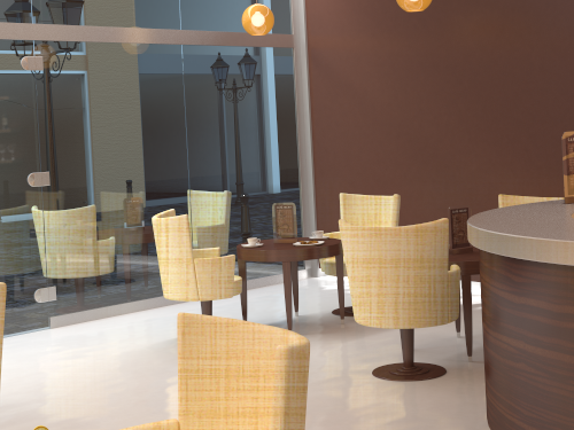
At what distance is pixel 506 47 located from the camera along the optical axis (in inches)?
357

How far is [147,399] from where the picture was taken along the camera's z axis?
632cm

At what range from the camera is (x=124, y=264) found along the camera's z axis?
9.40 metres

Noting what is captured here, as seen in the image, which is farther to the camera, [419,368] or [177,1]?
[177,1]

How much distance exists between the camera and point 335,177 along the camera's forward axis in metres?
10.8

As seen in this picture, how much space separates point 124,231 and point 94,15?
1.99 metres

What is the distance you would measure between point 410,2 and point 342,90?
9.25ft

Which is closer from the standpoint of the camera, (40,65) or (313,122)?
(40,65)

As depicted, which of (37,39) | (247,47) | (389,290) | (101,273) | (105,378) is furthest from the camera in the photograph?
(247,47)

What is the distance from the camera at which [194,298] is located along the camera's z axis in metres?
7.77

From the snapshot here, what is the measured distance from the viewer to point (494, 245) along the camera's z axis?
181 inches

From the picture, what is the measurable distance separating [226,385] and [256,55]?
751cm

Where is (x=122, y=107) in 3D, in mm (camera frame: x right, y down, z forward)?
(-1521, -996, 9333)

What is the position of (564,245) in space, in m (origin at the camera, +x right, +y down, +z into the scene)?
(1.12, 0.12, 4.15)

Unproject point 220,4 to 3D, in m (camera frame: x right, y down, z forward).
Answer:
(-0.67, -2.13, 10.15)

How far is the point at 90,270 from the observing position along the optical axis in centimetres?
914

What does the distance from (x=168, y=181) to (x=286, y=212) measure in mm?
1765

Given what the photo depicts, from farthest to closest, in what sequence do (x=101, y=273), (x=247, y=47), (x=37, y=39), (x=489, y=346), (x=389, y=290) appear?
1. (x=247, y=47)
2. (x=101, y=273)
3. (x=37, y=39)
4. (x=389, y=290)
5. (x=489, y=346)

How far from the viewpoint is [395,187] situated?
10244mm

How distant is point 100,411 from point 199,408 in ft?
9.59

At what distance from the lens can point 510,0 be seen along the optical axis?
8985mm

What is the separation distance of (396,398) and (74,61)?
4553mm

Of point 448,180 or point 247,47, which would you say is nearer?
point 448,180
